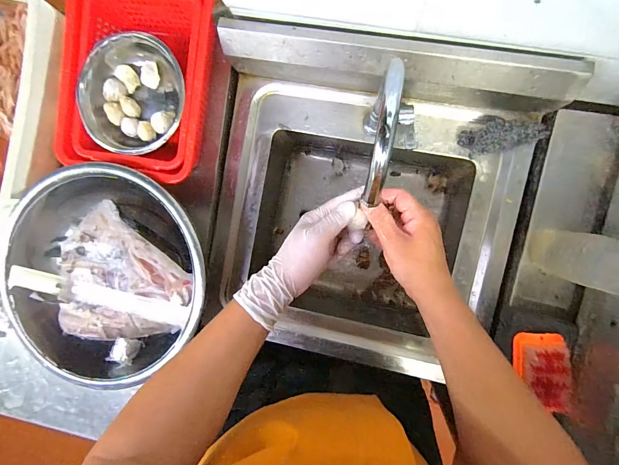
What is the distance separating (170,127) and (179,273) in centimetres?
22.9

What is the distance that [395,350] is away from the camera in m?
0.628

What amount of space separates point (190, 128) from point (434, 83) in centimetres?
37.0

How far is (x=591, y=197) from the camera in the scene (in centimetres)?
54.3

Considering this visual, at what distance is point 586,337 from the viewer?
1.658ft

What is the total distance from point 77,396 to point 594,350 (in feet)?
2.901

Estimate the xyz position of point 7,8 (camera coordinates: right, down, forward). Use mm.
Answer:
(-498, -368, 565)

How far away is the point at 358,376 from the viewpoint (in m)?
0.611

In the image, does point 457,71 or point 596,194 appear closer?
point 457,71

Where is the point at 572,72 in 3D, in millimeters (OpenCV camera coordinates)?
(335, -203, 450)

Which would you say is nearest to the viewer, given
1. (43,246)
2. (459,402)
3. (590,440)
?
(459,402)

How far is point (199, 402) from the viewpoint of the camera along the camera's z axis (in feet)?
1.169

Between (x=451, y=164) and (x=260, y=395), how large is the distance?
57.2 centimetres

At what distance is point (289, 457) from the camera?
30.0 centimetres

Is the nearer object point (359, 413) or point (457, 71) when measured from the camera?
point (359, 413)

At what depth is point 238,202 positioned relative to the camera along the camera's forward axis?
2.084ft

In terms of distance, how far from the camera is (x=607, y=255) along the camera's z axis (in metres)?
0.413

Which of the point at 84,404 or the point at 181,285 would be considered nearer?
the point at 181,285

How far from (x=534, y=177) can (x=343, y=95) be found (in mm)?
336

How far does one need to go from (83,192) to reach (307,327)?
482 mm

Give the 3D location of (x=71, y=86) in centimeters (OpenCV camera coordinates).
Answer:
(-37.8, -23.1, 54.5)

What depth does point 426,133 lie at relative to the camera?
0.578m

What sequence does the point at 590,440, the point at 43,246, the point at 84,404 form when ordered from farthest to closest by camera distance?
the point at 84,404
the point at 43,246
the point at 590,440
